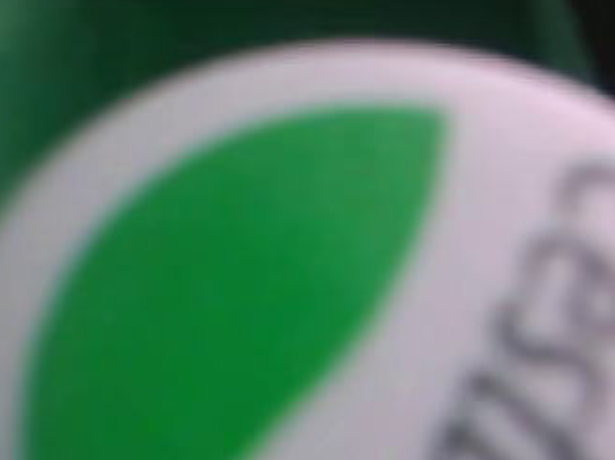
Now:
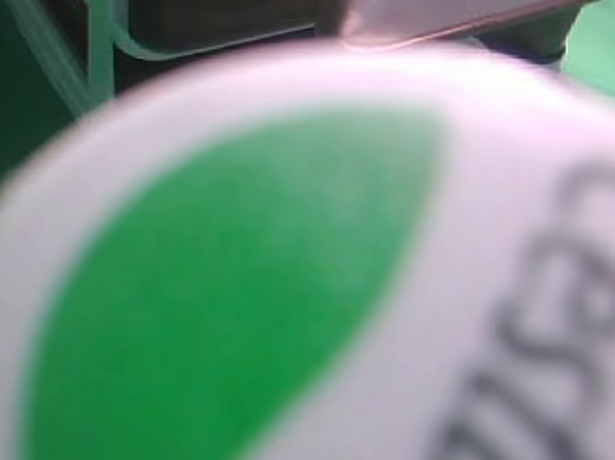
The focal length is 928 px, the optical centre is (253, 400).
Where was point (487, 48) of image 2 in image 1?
out of view
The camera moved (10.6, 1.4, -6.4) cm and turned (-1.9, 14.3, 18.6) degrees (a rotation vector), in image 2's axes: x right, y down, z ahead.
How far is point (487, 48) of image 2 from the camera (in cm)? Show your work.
Same point in image 1: out of view, so can't triangulate
Depth ~ 59.1 cm
